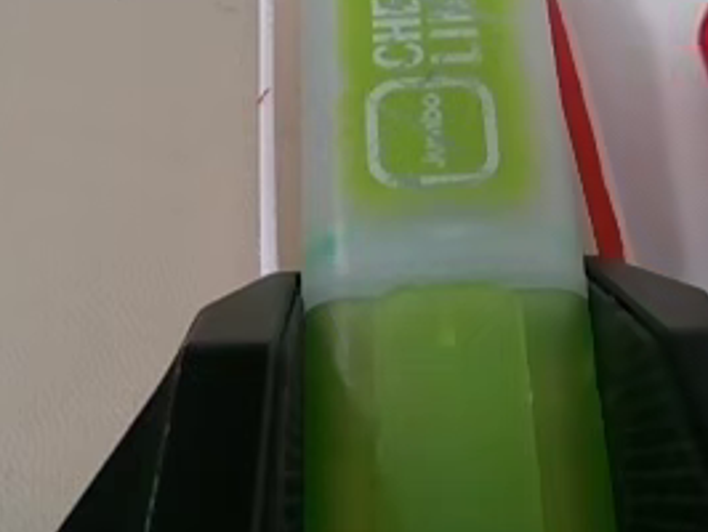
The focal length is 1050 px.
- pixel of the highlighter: (435, 243)
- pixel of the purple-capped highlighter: can't see any purple-capped highlighter
